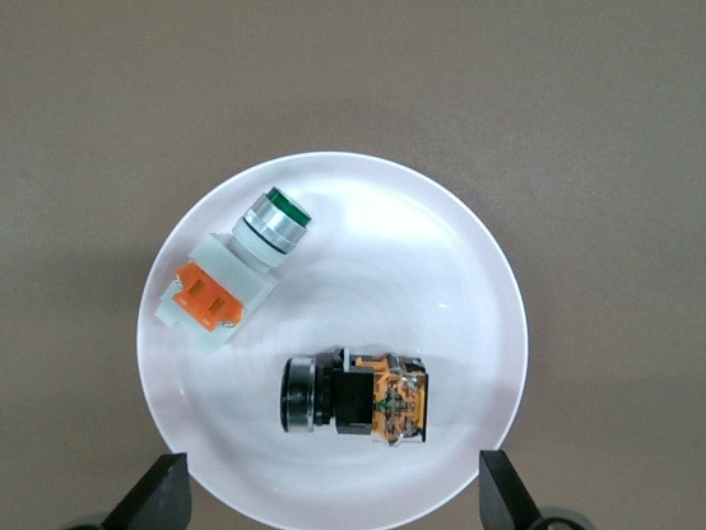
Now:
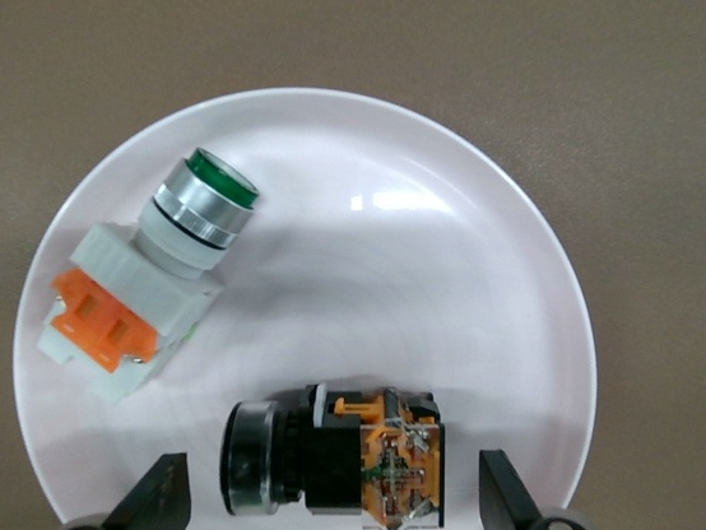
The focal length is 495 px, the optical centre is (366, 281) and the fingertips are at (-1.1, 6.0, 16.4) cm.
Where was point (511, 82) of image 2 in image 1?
[481, 151]
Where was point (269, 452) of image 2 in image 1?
[313, 389]
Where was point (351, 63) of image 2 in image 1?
[374, 133]
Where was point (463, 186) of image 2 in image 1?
[446, 220]
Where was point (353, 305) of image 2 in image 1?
[368, 294]
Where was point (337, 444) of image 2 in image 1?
[358, 383]
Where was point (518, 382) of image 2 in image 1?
[477, 351]
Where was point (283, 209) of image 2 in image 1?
[325, 229]
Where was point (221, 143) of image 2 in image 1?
[286, 183]
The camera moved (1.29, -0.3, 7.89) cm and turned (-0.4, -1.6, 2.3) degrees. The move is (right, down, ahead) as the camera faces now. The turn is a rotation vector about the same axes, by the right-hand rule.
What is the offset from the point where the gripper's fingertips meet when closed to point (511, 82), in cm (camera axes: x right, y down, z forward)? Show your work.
Same point in image 1: (481, 151)
Lens distortion: small
Corrected for the turn = (481, 151) rotated by (0.4, 1.6, -2.3) degrees = (490, 142)
Disparity in y = 142 - 82 = 60 px
Pixels from centre = 142 - 281 = -139 px
Depth = (focal length * move down - pixels from centre * move ahead) / disparity = (495 * (-0.3) - (-139) * 7.89) / 60 = (-148.5 - (-1096.71)) / 60 = 948.21 / 60 = 15.8 cm
Right of the camera = (x - centre x) * depth / focal length = (511 - 366) * 15.8 / 495 = 4.6 cm
Down from the camera = (y - centre y) * depth / focal length = (82 - 281) * 15.8 / 495 = -6.4 cm
From the fingertips = (right, down, depth) - fingertips = (4.6, -6.4, 15.8) - (-1.1, 6.0, 16.4) = (5.7, -12.4, -0.6) cm
If I closed now, would that point be between the fingertips? no
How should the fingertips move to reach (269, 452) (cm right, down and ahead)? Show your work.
Same point in image 1: (313, 389)
Lens distortion: small
Corrected for the turn = (313, 389) rotated by (0.4, 1.6, -2.3) degrees = (331, 387)
Disparity in y = 387 - 452 = -65 px
Pixels from centre = 387 - 281 = 106 px
Depth = (focal length * move down - pixels from centre * move ahead) / disparity = (495 * (-0.3) - 106 * 7.89) / (-65) = (-148.5 - 836.34) / (-65) = -984.84 / (-65) = 15.2 cm
Right of the camera = (x - centre x) * depth / focal length = (269 - 366) * 15.2 / 495 = -3.0 cm
Down from the camera = (y - centre y) * depth / focal length = (452 - 281) * 15.2 / 495 = 5.3 cm
From the fingertips = (right, down, depth) - fingertips = (-3.0, 5.3, 15.2) - (-1.1, 6.0, 16.4) = (-1.9, -0.7, -1.2) cm
If I closed now, would that point be between the fingertips? yes
